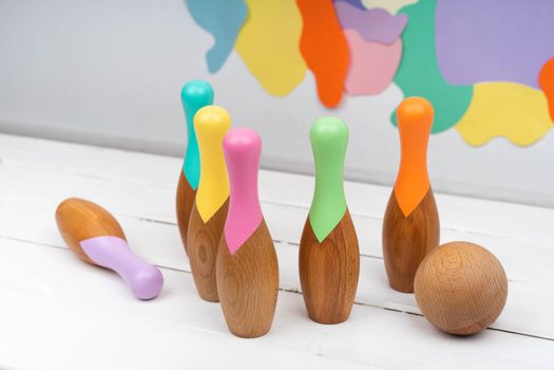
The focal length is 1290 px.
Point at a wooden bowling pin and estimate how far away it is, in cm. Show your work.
Position in the image: (246, 243)
Edges: (242, 129), (250, 336)
Size in the image = √((250 - 242)² + (336 - 129)²) = 207 px
True size ≈ 16.4 cm
Depth = focal length × true size / size in the image = 1290 × 16.4 / 207 = 102.2 cm
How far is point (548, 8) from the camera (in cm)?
125.7
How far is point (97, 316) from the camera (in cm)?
108.4
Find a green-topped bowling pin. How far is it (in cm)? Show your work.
Position in the image: (328, 232)
Edges: (328, 117), (328, 322)
Size in the image = 322 - 117 = 205 px
True size ≈ 16.6 cm
Depth = focal length × true size / size in the image = 1290 × 16.6 / 205 = 104.5 cm
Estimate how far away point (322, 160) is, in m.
1.024
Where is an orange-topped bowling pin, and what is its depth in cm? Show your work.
Position in the image: (411, 199)
Edges: (404, 290), (417, 97)
Size in the image = √((417 - 404)² + (290 - 97)²) = 193 px
True size ≈ 16.5 cm
Depth = focal length × true size / size in the image = 1290 × 16.5 / 193 = 110.3 cm
